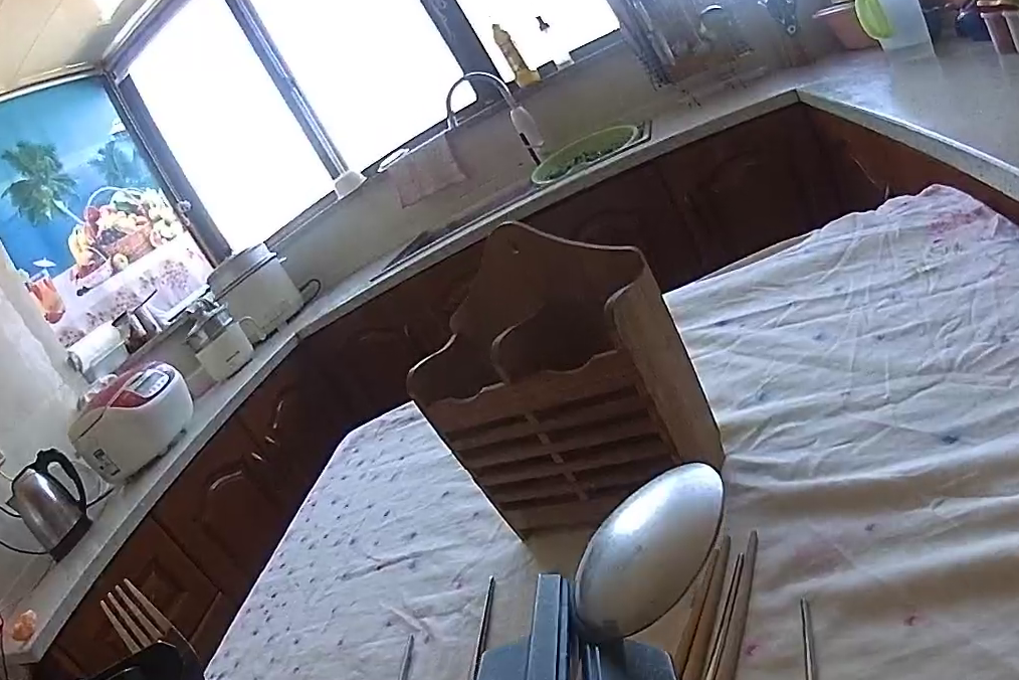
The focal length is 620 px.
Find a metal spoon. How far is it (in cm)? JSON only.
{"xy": [650, 547], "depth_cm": 10.5}
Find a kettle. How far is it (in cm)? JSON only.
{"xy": [52, 511], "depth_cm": 108.0}
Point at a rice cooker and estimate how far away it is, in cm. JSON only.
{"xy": [137, 410], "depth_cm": 115.3}
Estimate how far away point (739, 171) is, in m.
1.228
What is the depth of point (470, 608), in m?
0.388
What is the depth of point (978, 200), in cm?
46.4
